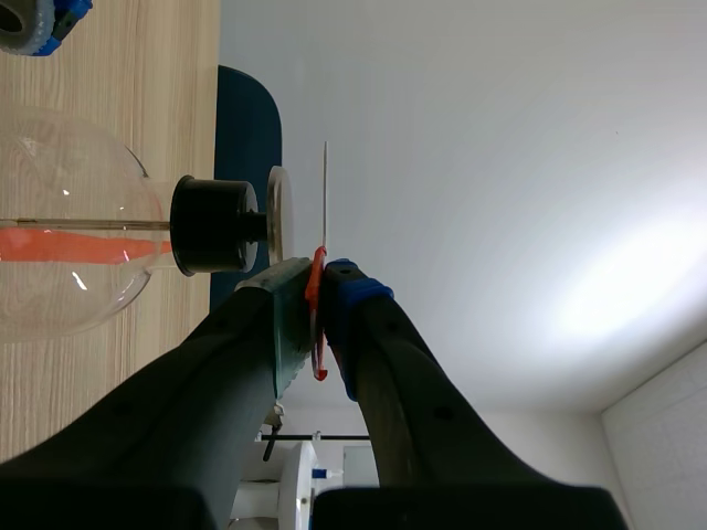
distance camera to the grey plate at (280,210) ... 0.16 metres
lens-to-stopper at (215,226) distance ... 0.16 metres
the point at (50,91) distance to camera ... 0.25 metres
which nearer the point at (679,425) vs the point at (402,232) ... the point at (402,232)
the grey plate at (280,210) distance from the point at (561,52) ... 1.12 metres
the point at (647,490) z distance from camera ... 2.25 metres
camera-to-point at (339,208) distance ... 1.38 metres
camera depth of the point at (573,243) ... 1.50 metres
